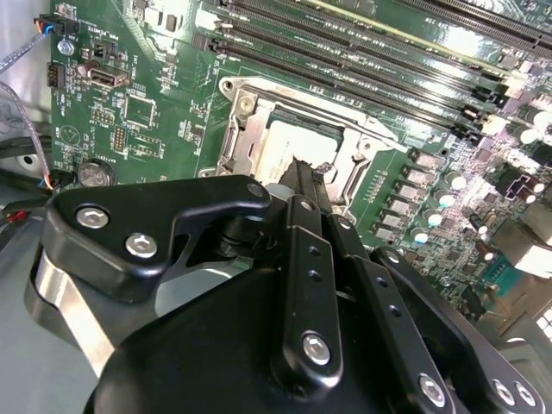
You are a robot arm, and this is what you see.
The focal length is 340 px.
The estimated depth of the surface at (503,37) from the camera is 6.2 in.
Out of the surface at (442,109) and the surface at (279,316), closest to the camera is the surface at (279,316).
Relative to the camera, the surface at (64,89) sits at a depth of 7.5 in.
The range from the camera to the surface at (519,208) is 8.1 in.
As for the surface at (549,312) and the surface at (185,313), the farther away is the surface at (549,312).
